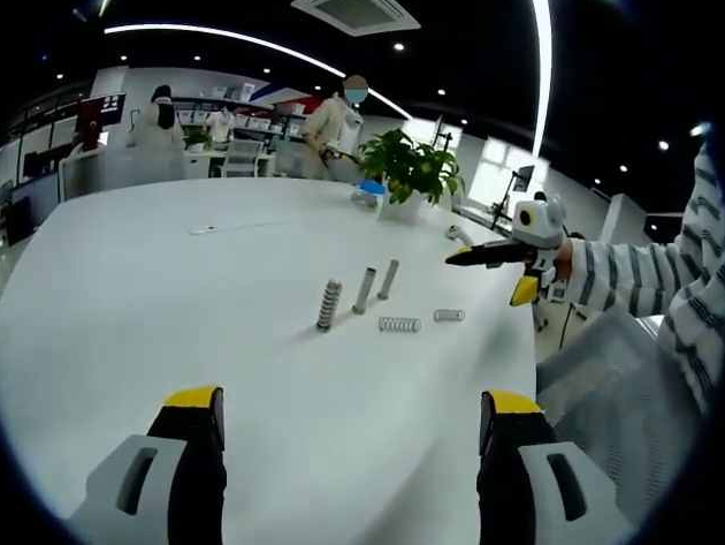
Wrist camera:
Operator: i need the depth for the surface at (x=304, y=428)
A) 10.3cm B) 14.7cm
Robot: B
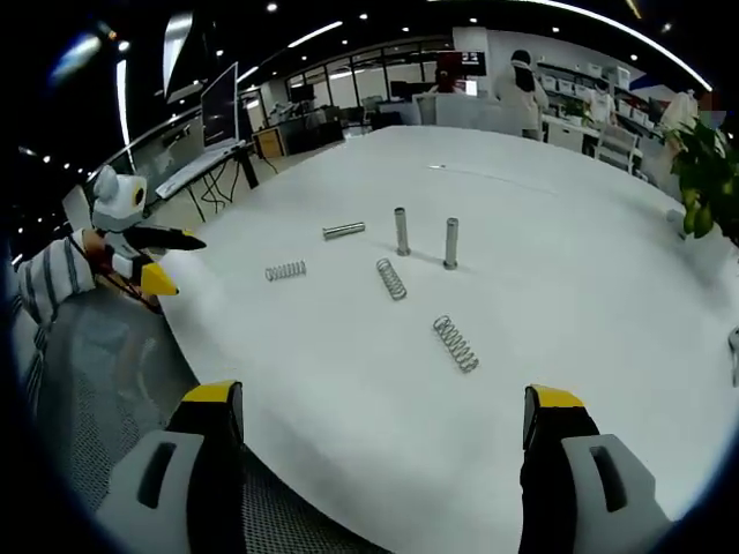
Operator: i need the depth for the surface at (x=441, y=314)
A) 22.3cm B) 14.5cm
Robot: A
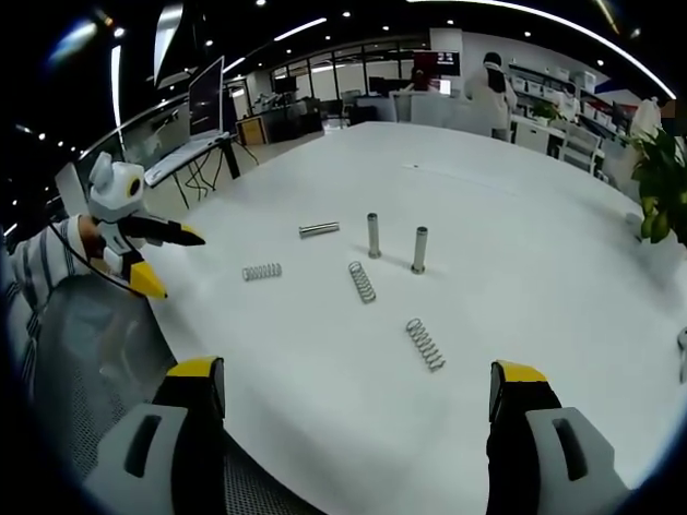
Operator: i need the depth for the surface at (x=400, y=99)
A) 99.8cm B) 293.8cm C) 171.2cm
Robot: C
